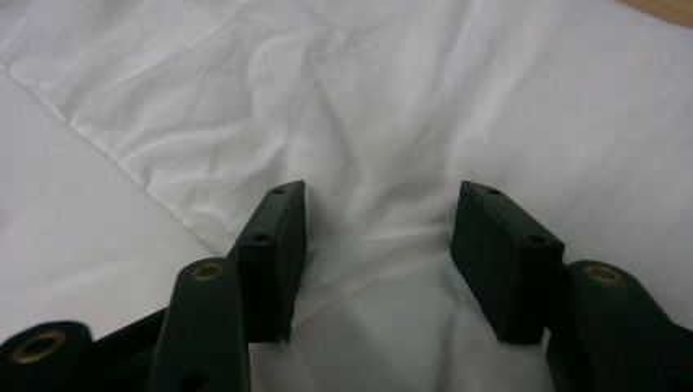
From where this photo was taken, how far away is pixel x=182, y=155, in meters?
I'd estimate 0.159 meters.
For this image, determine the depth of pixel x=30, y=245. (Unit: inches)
Approximately 5.9 inches.
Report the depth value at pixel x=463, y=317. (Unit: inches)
Looks like 3.8 inches.
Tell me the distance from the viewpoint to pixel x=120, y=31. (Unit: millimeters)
194 millimeters from the camera.
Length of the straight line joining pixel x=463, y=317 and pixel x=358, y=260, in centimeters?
Roughly 3.6 centimeters.
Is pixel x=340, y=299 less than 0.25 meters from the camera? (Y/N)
Y.
